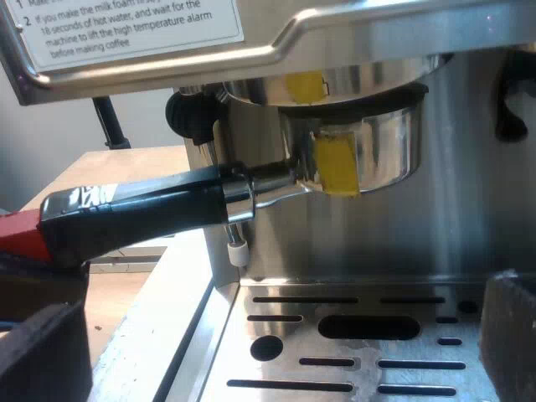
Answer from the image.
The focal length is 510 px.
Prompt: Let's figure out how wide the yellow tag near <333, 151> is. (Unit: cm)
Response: Maybe 1.6 cm.

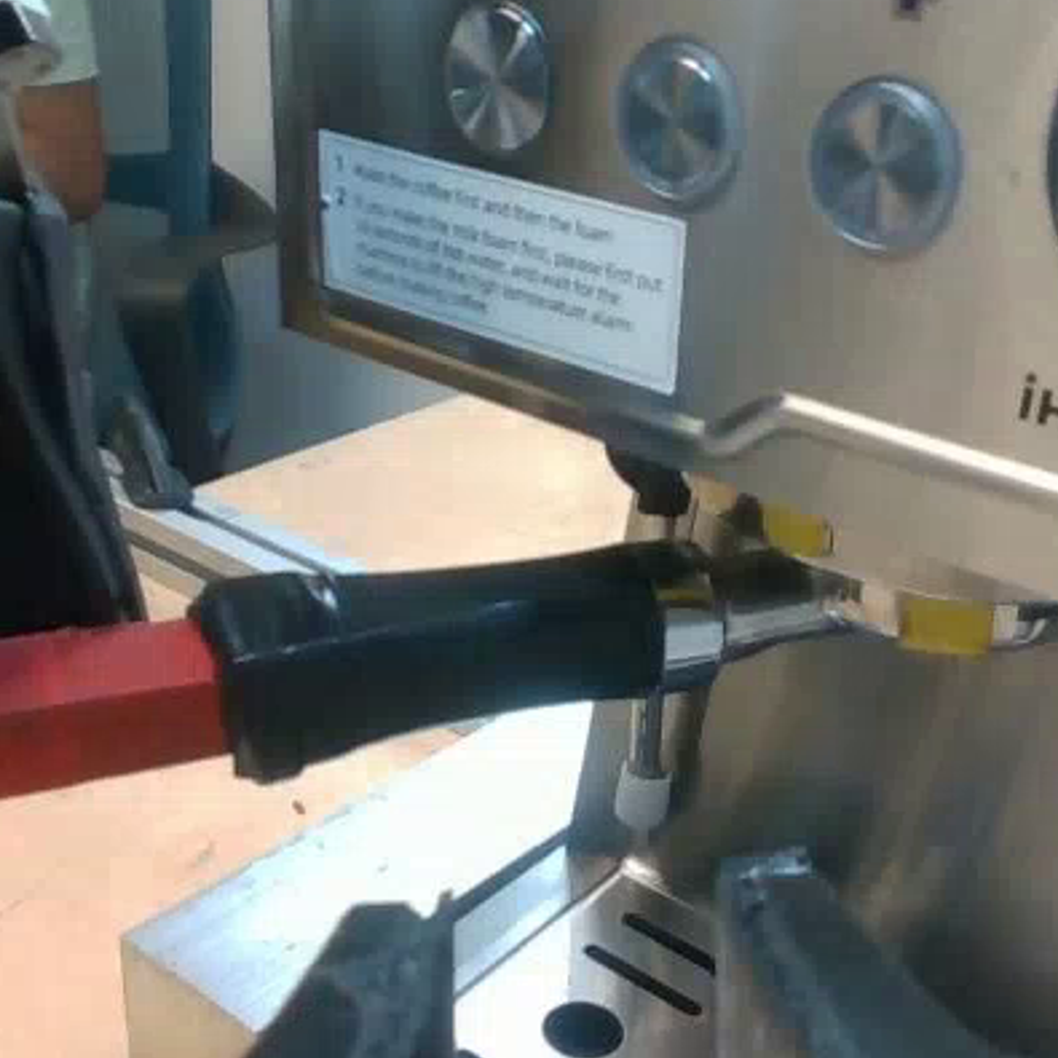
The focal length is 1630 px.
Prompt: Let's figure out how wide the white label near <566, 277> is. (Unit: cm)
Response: Maybe 2.5 cm.

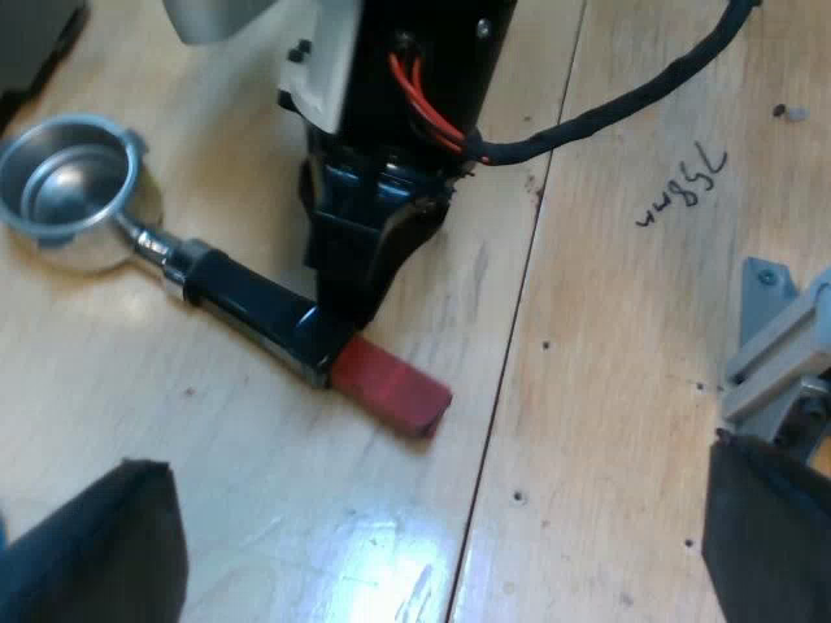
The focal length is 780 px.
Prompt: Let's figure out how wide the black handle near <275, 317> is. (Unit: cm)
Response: Maybe 2.4 cm.

